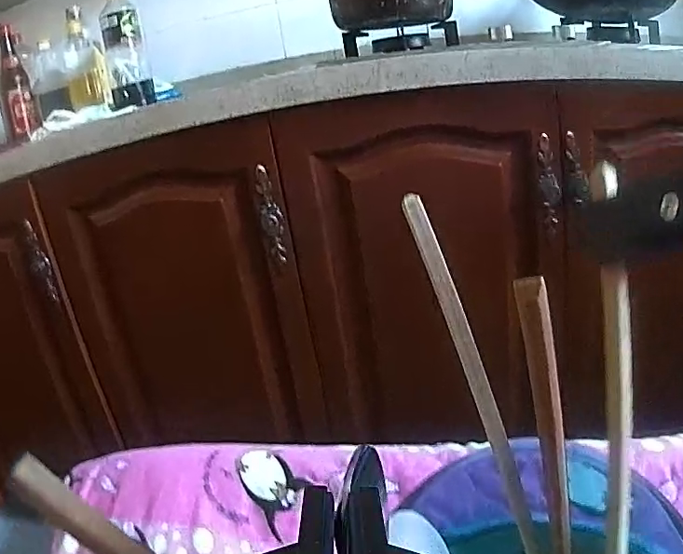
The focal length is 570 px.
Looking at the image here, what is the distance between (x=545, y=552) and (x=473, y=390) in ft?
0.213

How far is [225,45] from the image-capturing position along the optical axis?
126.8cm

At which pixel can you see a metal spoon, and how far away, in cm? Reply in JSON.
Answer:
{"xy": [362, 479], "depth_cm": 12.1}

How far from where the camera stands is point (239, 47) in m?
1.271

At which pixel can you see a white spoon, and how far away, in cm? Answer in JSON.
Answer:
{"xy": [431, 538], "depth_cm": 17.8}

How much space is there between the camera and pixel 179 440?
3.242 feet

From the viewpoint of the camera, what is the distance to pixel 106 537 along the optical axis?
106 mm

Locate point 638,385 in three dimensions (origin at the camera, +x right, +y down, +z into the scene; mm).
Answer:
(513, 171, 882)

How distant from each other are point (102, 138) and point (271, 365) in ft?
1.474

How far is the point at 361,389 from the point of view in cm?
92.6

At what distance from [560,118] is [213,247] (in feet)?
1.758

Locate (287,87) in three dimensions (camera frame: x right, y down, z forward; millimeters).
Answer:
(-71, -257, 745)

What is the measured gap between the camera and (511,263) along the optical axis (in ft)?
2.720

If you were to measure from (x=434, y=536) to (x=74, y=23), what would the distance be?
48.07 inches

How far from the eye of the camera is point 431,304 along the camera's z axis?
2.829 ft

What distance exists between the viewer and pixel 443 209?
2.653 feet

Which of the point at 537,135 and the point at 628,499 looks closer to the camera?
the point at 628,499

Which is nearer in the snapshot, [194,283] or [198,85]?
[194,283]

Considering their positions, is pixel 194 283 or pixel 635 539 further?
pixel 194 283
